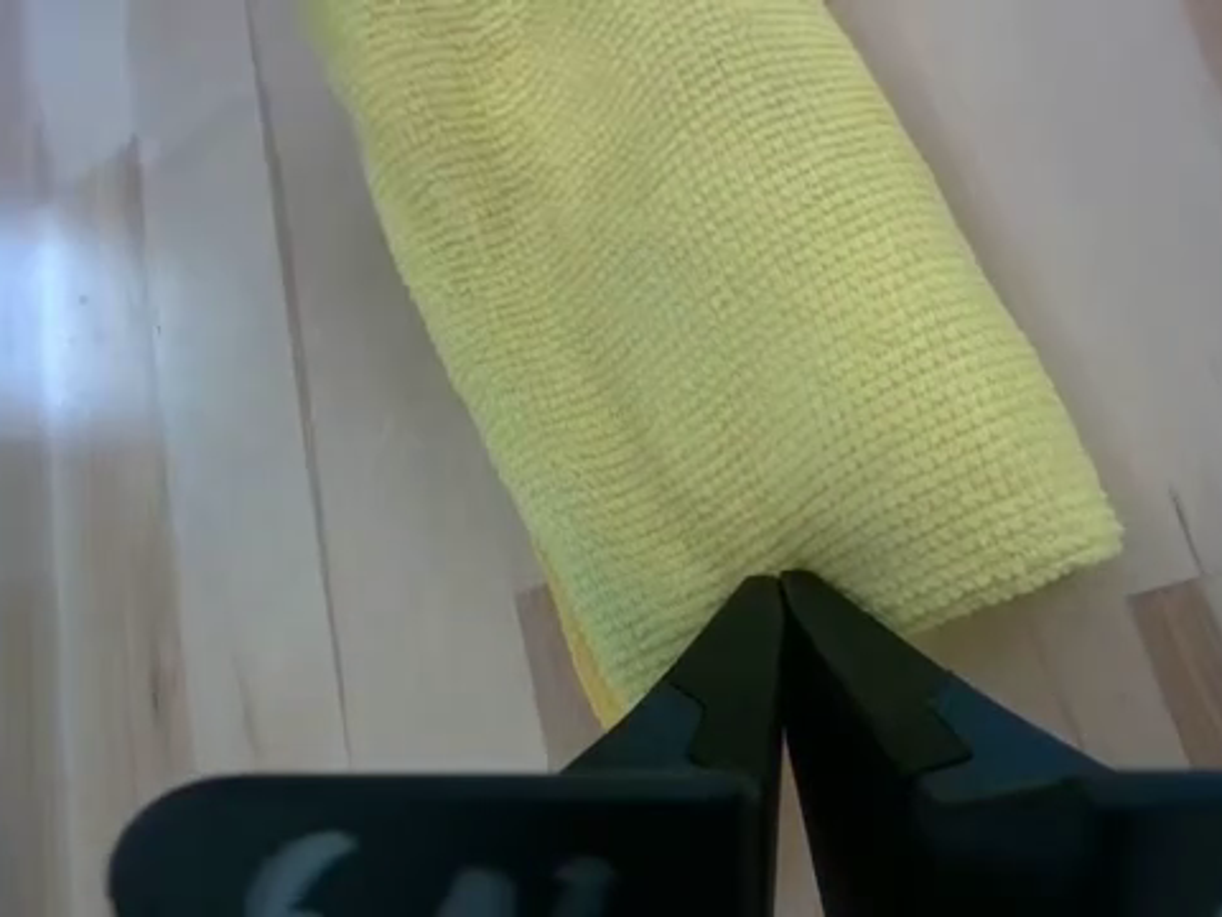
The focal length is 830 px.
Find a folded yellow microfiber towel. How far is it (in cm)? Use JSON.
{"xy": [716, 332], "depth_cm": 11.2}
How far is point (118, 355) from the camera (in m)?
0.199
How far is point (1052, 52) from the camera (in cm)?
11.4
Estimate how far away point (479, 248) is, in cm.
13.3
